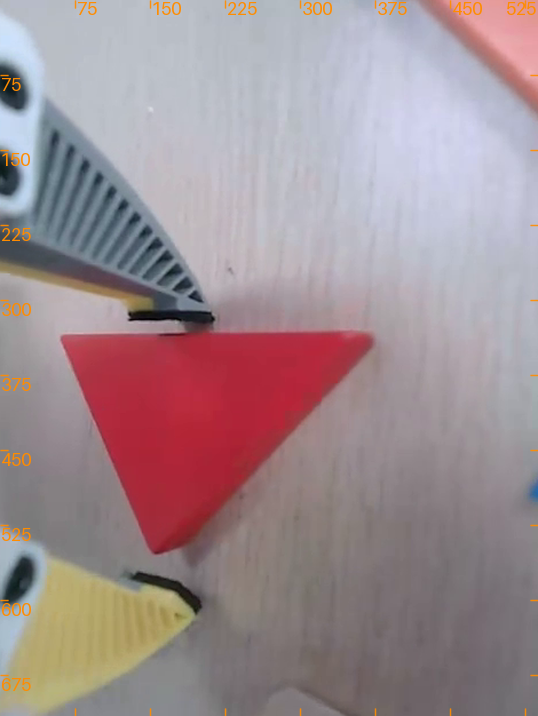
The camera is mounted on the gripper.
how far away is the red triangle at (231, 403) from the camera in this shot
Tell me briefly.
110 mm from the camera.
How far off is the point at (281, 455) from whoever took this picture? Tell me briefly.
Depth: 103 mm.
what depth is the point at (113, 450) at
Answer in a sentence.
The camera is 129 mm from the point at (113, 450).
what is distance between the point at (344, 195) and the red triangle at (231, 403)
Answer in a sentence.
It comes to 48 mm.
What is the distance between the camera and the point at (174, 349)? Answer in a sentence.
The point at (174, 349) sits about 121 mm away.
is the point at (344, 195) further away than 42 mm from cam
yep
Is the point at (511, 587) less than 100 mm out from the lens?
yep
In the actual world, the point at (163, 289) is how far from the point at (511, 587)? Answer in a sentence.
The distance is about 79 mm.
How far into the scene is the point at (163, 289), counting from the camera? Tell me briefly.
Approximately 106 mm.
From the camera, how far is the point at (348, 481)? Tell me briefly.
92 mm.
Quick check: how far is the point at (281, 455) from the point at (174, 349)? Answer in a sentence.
My estimate is 37 mm.
